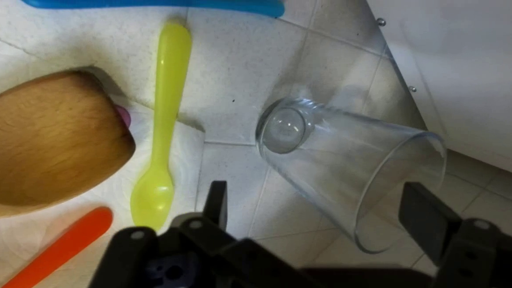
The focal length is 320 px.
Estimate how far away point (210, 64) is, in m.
0.243
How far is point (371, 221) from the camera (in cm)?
22.3
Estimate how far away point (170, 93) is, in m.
0.227
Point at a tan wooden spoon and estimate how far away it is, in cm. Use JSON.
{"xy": [46, 141], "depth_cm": 18.8}
